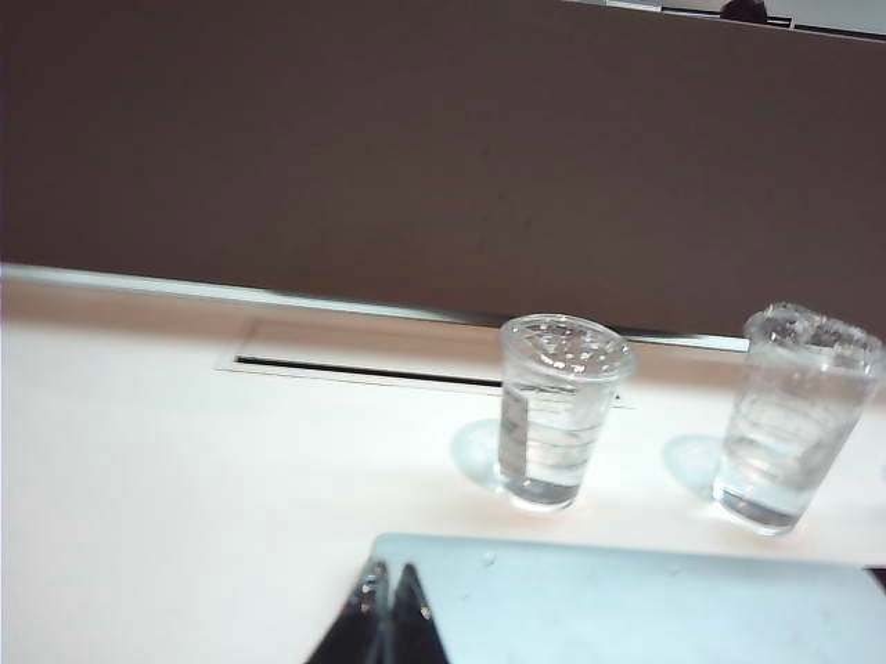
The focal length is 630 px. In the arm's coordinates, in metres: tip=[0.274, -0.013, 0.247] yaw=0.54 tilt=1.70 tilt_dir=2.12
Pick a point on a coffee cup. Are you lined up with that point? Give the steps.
Coffee cup: at (561, 410)
Going straight down, the gripper lands: below the picture
Gap right in the picture: about 0.092 m
Gap up in the picture: about 0.295 m
Picture right, in the arm's axes = (cos(yaw), sin(yaw)) = (cos(0.54), sin(0.54)) = (0.858, 0.514)
Picture up, in the arm's axes = (-sin(yaw), cos(yaw)) = (-0.514, 0.858)
Move = gap right * picture right + gap up * picture up = 0.092 * (0.858, 0.514) + 0.295 * (-0.514, 0.858) = (-0.073, 0.300) m
New position = tip + move = (0.274, -0.013) + (-0.073, 0.300) = (0.201, 0.287) m
Length of the move = sqrt((-0.073)^2 + 0.300^2) = 0.309 m
Lined up (within 0.02 m)? 0.309 >= 0.02, so no
